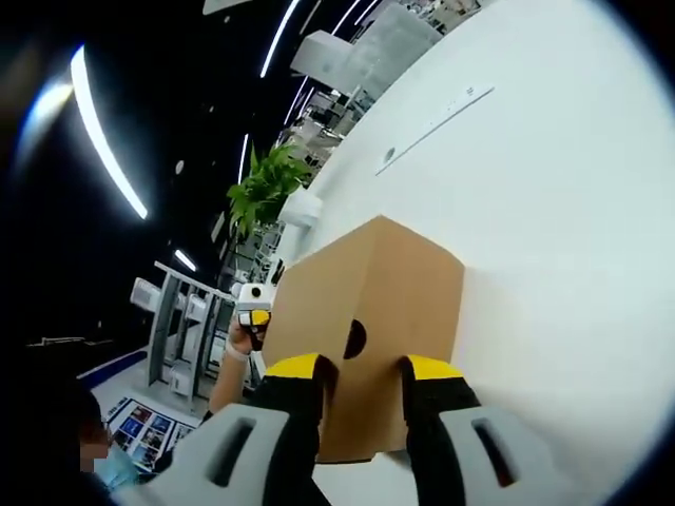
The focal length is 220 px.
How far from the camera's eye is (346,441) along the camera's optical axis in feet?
0.31

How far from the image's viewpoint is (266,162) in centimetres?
67.2

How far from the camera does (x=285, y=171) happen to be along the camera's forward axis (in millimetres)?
695

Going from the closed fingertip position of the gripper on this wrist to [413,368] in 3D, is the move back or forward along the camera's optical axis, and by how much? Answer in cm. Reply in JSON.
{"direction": "back", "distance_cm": 3.2}

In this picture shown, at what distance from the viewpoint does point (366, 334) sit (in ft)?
0.37

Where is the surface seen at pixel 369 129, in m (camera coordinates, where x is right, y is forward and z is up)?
(0.059, 0.657, 0.439)

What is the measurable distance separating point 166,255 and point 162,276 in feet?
2.12

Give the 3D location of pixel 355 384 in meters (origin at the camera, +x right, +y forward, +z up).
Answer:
(0.002, 0.104, -0.067)

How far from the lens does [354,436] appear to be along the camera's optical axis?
97mm

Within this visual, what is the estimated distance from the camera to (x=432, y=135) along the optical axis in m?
0.30

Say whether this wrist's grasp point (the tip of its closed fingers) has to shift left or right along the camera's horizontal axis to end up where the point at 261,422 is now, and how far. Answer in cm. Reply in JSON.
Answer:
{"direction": "left", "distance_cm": 4.2}

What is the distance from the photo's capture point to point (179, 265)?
10.061ft

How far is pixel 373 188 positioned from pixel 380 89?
4.01m

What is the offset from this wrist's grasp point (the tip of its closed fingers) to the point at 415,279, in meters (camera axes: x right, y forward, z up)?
(0.028, 0.005, 0.042)

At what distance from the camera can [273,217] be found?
72.7 cm

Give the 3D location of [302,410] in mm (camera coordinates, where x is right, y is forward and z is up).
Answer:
(-18, 66, -56)

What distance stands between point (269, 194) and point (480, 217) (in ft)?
2.21

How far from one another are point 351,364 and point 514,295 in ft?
0.40

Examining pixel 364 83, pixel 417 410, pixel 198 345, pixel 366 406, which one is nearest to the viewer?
pixel 417 410

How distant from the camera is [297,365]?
9.9 cm

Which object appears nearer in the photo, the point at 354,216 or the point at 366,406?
the point at 366,406

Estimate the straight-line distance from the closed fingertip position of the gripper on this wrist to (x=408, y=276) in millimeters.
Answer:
50

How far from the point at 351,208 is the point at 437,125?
0.27 meters

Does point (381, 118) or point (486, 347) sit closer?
point (486, 347)

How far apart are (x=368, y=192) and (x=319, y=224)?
1.052 feet

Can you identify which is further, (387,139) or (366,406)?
(387,139)

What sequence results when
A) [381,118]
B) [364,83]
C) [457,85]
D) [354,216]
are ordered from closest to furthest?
[457,85], [354,216], [381,118], [364,83]
